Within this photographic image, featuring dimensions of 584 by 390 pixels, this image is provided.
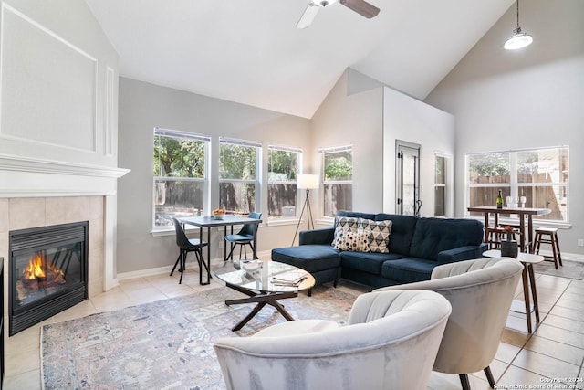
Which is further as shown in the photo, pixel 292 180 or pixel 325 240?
pixel 292 180

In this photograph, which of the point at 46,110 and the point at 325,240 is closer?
the point at 46,110

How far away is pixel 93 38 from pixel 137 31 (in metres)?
0.48

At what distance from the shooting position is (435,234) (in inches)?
136

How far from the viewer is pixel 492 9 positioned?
5762 mm

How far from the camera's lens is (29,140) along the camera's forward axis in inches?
97.9

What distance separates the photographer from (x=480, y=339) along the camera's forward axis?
1569mm

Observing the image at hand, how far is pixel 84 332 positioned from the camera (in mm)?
2480

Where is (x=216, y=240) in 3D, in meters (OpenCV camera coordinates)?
(-1.20, 0.73, 4.79)

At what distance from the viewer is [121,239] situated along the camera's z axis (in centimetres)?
389

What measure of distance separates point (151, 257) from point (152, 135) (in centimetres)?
167

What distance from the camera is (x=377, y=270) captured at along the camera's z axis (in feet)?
10.9

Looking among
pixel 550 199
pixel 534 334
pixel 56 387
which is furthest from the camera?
pixel 550 199

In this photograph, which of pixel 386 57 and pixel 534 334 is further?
pixel 386 57

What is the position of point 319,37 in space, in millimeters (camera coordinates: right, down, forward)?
(418, -2358, 4512)

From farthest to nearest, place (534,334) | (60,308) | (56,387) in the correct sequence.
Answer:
(60,308)
(534,334)
(56,387)

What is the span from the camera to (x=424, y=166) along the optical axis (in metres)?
5.70

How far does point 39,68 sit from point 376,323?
10.8 ft

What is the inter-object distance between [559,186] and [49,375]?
7385mm

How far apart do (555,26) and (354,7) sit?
4.98m

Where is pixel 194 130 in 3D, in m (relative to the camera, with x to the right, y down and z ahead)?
(-1.46, -0.97, 4.50)

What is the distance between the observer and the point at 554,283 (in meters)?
3.84

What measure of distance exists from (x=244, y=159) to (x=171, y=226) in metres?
1.64
